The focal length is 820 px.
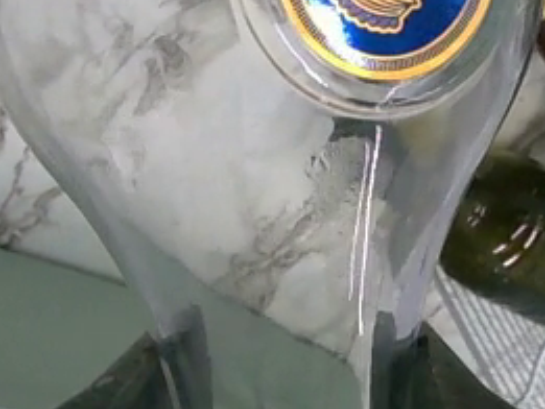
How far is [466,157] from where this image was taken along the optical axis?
0.092 m

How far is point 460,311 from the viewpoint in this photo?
48.7cm

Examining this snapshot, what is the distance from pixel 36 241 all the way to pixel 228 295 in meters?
0.321

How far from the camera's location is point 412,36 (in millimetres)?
84

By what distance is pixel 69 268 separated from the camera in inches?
16.59

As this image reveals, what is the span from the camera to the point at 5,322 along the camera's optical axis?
1.158ft

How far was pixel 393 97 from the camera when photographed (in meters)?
0.086

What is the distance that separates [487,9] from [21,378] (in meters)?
0.289

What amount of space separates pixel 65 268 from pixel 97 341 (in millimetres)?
54

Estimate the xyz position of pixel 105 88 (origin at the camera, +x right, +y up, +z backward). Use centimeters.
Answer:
(-1.9, 1.3, -9.7)

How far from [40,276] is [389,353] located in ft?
1.042

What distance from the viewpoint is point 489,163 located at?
399 mm

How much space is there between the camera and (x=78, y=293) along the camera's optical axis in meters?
0.402

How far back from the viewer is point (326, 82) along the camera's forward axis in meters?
0.087

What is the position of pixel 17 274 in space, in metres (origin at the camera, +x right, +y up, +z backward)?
(-0.116, -0.032, -0.385)

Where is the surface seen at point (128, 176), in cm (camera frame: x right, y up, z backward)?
(-1.7, 0.3, -9.9)
